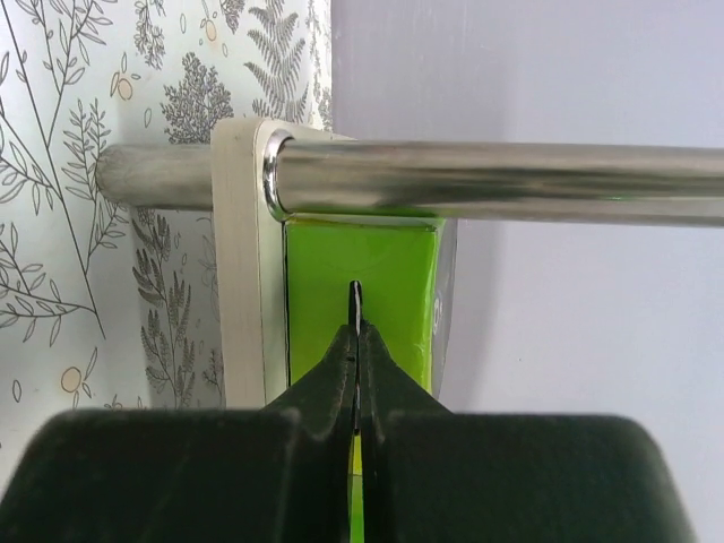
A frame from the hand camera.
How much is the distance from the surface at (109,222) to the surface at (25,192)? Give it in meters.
0.033 m

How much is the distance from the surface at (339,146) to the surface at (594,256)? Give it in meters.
0.341 m

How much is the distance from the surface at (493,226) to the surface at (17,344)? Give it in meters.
0.370 m

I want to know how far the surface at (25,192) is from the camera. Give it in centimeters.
13.1 cm

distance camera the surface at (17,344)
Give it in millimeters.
132 mm

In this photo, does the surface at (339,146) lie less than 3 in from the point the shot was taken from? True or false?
false

